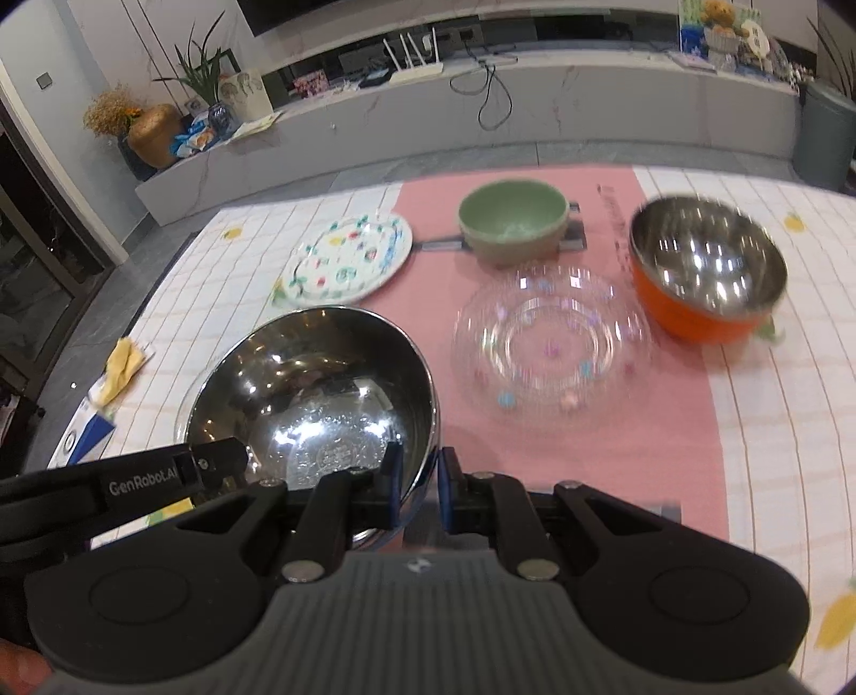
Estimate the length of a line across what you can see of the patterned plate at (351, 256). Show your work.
True size ≈ 14.8 cm
Edge pixels: (288, 302), (407, 221)
Size in pixels = √((407 − 288)² + (302 − 221)²) = 144 px
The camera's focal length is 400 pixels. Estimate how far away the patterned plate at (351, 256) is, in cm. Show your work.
Distance from the camera = focal length × true size / size in pixels = 400 × 14.8 / 144 = 41.1 cm
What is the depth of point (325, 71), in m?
1.325
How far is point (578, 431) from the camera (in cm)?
24.3
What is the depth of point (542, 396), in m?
0.264
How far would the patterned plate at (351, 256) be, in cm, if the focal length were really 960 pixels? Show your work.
Distance from the camera = focal length × true size / size in pixels = 960 × 14.8 / 144 = 98.7 cm
